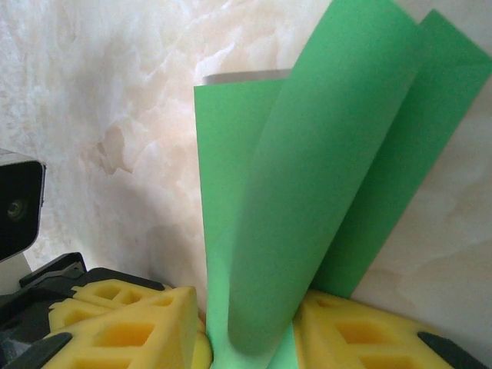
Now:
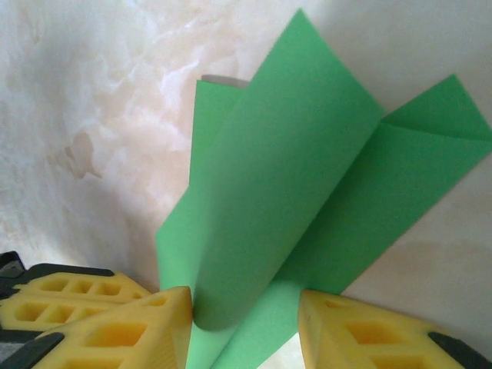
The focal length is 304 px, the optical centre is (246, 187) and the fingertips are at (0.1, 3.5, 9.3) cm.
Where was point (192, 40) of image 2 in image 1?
[228, 21]
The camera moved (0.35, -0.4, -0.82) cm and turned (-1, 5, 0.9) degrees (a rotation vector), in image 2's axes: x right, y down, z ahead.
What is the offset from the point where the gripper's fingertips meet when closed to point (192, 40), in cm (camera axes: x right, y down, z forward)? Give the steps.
In image 1: (228, 21)
Lens distortion: small
With the camera's turn undone = (228, 21) rotated by (1, -5, -0.9) degrees = (198, 13)
Shift in y = 13 - 40 = -27 px
Pixels from centre = 13 - 187 = -174 px
Depth = (focal length × move down - pixels from centre × move ahead) / shift = (304 × (-0.4) - (-174) × (-0.82)) / (-27) = (-121.6 - 142.68) / (-27) = -264.28 / (-27) = 9.8 cm
Right of the camera = (x - centre x) × depth / focal length = (192 - 246) × 9.8 / 304 = -1.7 cm
Down from the camera = (y - centre y) × depth / focal length = (40 - 187) × 9.8 / 304 = -4.7 cm
Offset = (right, down, depth) - fingertips = (-1.7, -4.7, 9.8) - (0.1, 3.5, 9.3) = (-1.8, -8.2, 0.5) cm
Between the fingers? no
